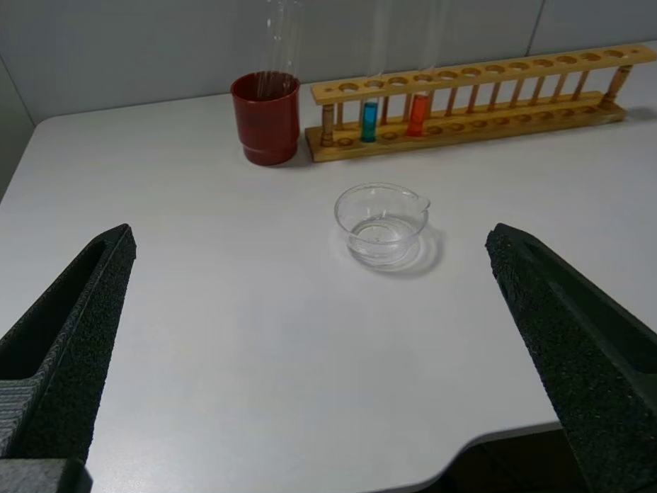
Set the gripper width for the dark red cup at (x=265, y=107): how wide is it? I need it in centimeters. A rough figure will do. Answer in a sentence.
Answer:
The dark red cup at (x=265, y=107) is approximately 7 cm in width.
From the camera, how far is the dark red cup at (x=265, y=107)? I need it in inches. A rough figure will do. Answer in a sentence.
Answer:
Seen from the camera, the dark red cup at (x=265, y=107) lies at a depth of 20 in.
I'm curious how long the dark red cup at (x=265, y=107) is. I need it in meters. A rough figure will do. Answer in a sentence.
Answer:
The true length of the dark red cup at (x=265, y=107), not its pixel size, is 0.11 m.
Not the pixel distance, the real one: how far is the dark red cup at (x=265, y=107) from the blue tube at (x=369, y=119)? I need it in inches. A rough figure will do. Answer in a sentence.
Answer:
In the real scene, the dark red cup at (x=265, y=107) and the blue tube at (x=369, y=119) are separated by 5 in, point to point.
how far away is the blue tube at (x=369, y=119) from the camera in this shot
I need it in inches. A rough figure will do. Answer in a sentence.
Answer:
Looking through the camera, the blue tube at (x=369, y=119) is about 22 in away.
